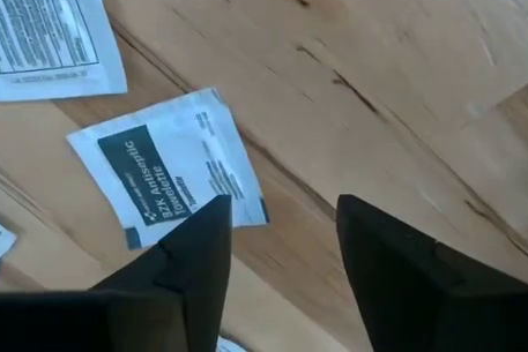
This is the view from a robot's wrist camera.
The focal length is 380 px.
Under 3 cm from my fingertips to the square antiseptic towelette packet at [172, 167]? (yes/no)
No
